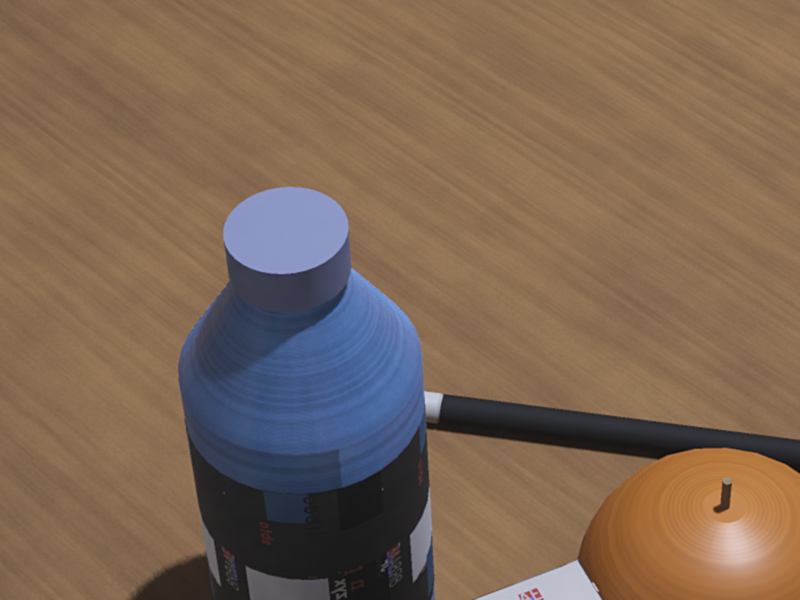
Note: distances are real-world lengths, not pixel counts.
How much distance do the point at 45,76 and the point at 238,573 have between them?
285 mm

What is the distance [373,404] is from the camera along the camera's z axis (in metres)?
0.571

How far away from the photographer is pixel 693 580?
0.586 meters

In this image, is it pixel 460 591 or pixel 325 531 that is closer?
pixel 325 531

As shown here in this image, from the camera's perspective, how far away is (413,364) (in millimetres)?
584

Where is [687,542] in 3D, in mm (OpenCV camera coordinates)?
(73, 61, 591)

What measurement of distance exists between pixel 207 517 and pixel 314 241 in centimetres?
9.5

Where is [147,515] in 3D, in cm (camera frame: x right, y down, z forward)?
(-7.5, 6.4, 69.3)

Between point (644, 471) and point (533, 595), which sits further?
point (644, 471)

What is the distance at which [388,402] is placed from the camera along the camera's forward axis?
0.574 m

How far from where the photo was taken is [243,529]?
1.955ft

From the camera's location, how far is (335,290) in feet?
1.831

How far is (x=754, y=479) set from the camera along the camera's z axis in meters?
0.604

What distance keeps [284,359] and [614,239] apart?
230 mm

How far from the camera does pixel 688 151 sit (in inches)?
31.33

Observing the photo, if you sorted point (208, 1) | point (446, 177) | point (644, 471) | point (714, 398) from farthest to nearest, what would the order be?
1. point (208, 1)
2. point (446, 177)
3. point (714, 398)
4. point (644, 471)

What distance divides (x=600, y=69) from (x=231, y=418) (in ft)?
0.991
